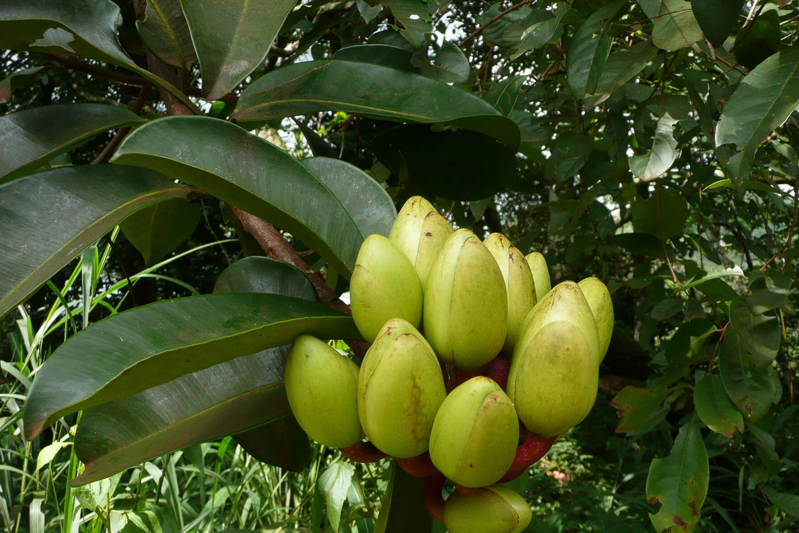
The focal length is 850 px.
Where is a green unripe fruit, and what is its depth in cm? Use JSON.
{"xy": [555, 362], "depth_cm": 47.1}
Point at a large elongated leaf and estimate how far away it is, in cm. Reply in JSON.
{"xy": [168, 346], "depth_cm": 45.2}
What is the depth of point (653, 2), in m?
0.78
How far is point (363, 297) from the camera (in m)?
0.51
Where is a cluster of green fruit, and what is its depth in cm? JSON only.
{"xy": [456, 366], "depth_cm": 53.1}
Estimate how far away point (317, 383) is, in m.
0.50
